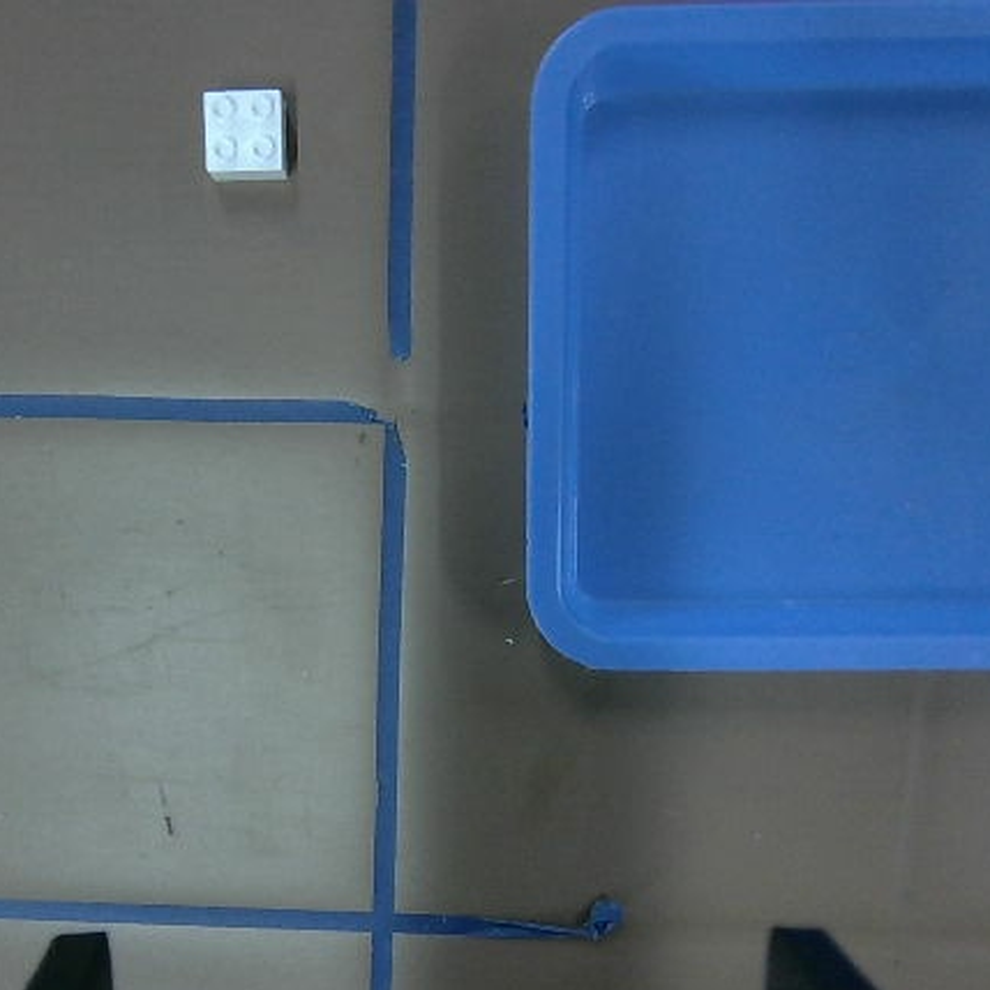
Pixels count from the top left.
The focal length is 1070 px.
[request] If I rotate the picture 270 degrees clockwise, is the gripper above or below the block near (245, 135)?
A. above
B. below
[reply] A
[request] Pushing the tray near (818, 347) rightward: does that bring it nearer the image centre?
A. no
B. yes
[reply] A
[request] Taking x to grow rightward, would the offset dx = x_centre - x_object for the tray near (818, 347) be negative or positive?
A. negative
B. positive
[reply] A
